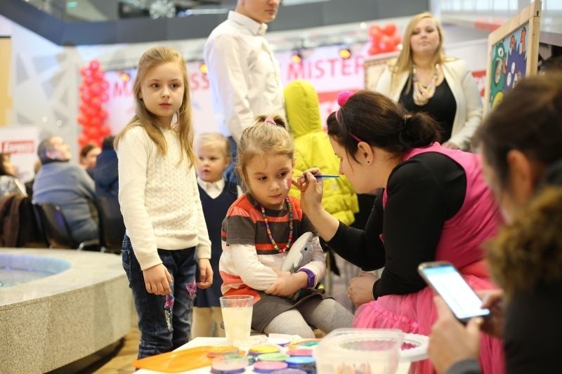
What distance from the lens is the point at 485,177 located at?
3.66 feet

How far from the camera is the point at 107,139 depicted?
209 inches

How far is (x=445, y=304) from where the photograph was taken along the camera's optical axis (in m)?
1.19

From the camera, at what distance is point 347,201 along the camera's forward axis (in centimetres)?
367

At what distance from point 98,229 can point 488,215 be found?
447 cm

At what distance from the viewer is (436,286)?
1.22 metres

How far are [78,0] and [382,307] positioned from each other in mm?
10329

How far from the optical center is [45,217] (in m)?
5.59

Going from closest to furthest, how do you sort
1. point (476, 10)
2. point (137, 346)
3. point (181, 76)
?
point (181, 76)
point (137, 346)
point (476, 10)

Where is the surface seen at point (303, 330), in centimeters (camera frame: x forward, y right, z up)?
(203, 7, -44)

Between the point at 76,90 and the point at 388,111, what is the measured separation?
10.0 meters

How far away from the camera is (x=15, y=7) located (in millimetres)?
10273

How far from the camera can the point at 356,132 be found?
1.95 m

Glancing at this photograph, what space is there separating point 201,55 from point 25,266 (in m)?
5.89

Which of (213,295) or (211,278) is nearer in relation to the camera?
(211,278)

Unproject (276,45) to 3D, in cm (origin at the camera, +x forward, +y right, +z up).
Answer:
(968, -7, 209)

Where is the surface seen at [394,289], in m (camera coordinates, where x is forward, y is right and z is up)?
(1.86, 0.32, -0.29)

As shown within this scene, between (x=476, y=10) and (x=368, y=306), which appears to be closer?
(x=368, y=306)

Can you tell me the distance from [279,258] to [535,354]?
135 centimetres

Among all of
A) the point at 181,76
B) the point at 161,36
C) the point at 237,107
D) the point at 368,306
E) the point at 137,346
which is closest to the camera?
the point at 368,306

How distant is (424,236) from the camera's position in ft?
5.75

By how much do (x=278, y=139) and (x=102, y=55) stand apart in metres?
9.24
